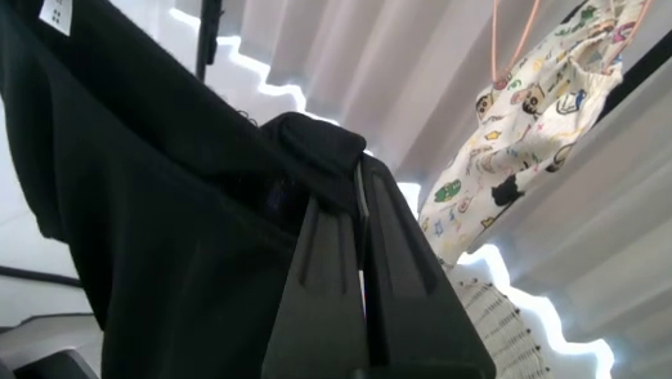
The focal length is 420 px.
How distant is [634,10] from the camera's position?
474 mm

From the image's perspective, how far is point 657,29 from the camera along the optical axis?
89.5 centimetres

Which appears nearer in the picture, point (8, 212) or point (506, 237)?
point (8, 212)

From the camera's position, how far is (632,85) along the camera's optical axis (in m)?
0.518

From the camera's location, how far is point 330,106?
5.191 feet

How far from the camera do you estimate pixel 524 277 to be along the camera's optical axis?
4.629 ft

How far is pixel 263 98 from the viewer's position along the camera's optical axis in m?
1.627

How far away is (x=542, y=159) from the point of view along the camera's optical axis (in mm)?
426

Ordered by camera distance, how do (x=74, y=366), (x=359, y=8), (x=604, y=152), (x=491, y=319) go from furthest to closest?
(x=359, y=8), (x=604, y=152), (x=491, y=319), (x=74, y=366)

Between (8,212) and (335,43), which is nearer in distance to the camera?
(8,212)

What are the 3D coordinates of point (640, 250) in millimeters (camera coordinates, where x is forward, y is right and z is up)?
(1154, 806, -161)

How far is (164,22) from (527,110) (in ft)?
5.310

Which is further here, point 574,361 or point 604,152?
point 574,361

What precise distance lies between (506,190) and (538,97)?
0.167 metres

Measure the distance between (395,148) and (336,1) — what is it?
527mm

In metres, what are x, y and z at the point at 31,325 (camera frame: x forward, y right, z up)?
(0.733, -0.552, -0.246)

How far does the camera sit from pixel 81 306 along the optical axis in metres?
0.981

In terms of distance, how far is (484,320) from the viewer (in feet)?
2.998

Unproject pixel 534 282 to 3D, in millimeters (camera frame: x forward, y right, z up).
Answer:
(1406, 644, -302)

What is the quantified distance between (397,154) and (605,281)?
724 millimetres

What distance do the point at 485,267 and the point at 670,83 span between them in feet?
2.477

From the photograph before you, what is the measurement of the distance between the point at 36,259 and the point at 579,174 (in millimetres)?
1421

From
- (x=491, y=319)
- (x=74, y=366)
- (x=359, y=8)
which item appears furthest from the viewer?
(x=359, y=8)
